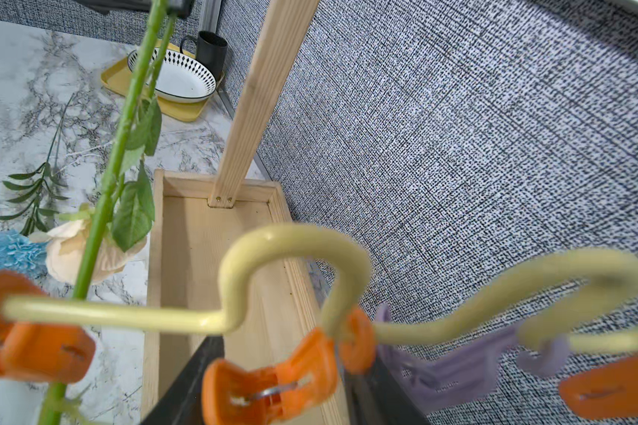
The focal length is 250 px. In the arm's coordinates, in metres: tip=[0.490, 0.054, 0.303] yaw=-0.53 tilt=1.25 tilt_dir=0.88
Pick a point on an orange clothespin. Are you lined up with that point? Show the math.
Orange clothespin: pixel (231, 399)
Going straight down, the gripper lands at: (285, 347)
Error right in the picture: about -0.022 m
Error up in the picture: about -0.018 m
Picture right, in the arm's axes = (cos(yaw), sin(yaw)) = (cos(-0.53), sin(-0.53)) = (0.863, -0.506)
Picture up, in the arm's axes = (-sin(yaw), cos(yaw)) = (0.506, 0.863)
Move = error right * picture right + error up * picture up = -0.022 * (0.863, -0.506) + (-0.018) * (0.506, 0.863) = (-0.028, -0.004) m
Goal = tip + move = (0.490, 0.054) + (-0.028, -0.004) = (0.462, 0.050) m
Length of the move = sqrt((-0.028)^2 + (-0.004)^2) = 0.028 m
Lined up (within 0.02 m)? 0.028 >= 0.02, so no
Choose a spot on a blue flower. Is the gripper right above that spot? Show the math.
Blue flower: pixel (6, 250)
Going straight down, the gripper lands at: (285, 347)
Error right in the picture: about -0.224 m
Error up in the picture: about 0.126 m
Picture right, in the arm's axes = (cos(yaw), sin(yaw)) = (cos(-0.53), sin(-0.53)) = (0.863, -0.506)
Picture up, in the arm's axes = (-sin(yaw), cos(yaw)) = (0.506, 0.863)
Move = error right * picture right + error up * picture up = -0.224 * (0.863, -0.506) + 0.126 * (0.506, 0.863) = (-0.130, 0.222) m
Goal = tip + move = (0.490, 0.054) + (-0.130, 0.222) = (0.360, 0.276) m
Length of the move = sqrt((-0.130)^2 + 0.222^2) = 0.257 m
Lined up (within 0.02 m)? 0.257 >= 0.02, so no
